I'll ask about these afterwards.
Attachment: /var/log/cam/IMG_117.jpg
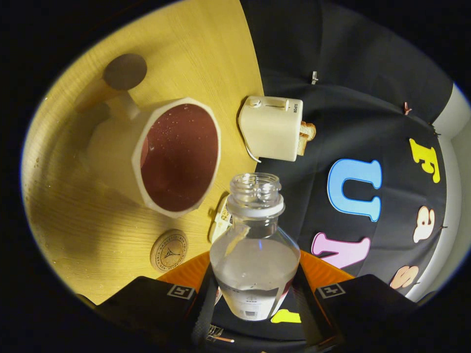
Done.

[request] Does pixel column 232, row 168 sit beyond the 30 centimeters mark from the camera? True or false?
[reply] True
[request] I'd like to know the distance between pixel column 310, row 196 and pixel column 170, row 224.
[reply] 56.1 centimeters
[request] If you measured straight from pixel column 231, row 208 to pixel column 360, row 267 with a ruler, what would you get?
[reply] 79.4 centimeters
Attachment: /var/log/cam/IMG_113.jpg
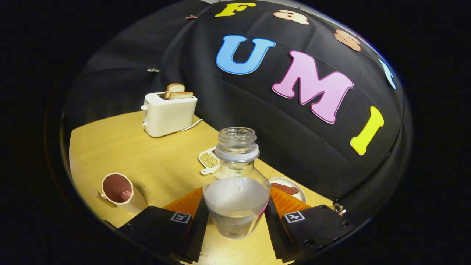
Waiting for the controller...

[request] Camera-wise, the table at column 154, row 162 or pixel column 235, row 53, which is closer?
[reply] The table at column 154, row 162
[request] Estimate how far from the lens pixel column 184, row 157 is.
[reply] 36.8 centimeters
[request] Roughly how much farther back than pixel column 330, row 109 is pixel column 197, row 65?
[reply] 18.6 centimeters
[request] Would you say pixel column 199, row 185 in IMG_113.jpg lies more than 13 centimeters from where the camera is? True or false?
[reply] True
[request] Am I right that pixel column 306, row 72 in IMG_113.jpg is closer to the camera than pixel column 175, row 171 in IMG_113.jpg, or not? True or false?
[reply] False
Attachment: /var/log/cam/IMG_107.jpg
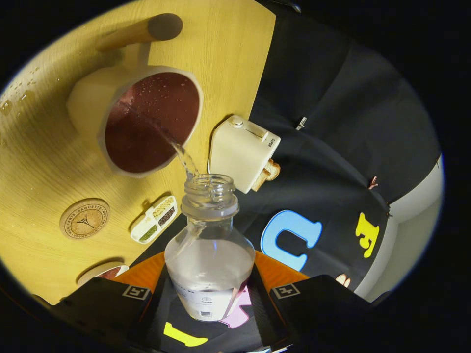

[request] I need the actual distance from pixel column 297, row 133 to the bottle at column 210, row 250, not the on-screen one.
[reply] 106.5 centimeters
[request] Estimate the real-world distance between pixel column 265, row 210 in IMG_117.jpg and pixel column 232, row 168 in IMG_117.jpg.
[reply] 35.5 centimeters
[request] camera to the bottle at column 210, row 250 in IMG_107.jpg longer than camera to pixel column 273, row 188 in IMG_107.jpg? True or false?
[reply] False
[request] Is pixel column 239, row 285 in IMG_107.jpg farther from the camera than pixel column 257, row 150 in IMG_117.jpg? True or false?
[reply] False
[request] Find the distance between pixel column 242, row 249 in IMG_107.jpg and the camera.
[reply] 9.7 centimeters
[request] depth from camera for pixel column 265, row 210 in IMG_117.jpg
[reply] 8.5 centimeters
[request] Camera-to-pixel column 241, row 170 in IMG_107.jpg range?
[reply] 42.4 centimeters
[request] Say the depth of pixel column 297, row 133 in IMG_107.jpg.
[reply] 98.3 centimeters
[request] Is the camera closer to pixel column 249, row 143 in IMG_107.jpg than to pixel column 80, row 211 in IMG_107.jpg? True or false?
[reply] False
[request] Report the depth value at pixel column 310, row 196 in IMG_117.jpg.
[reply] 60.8 centimeters
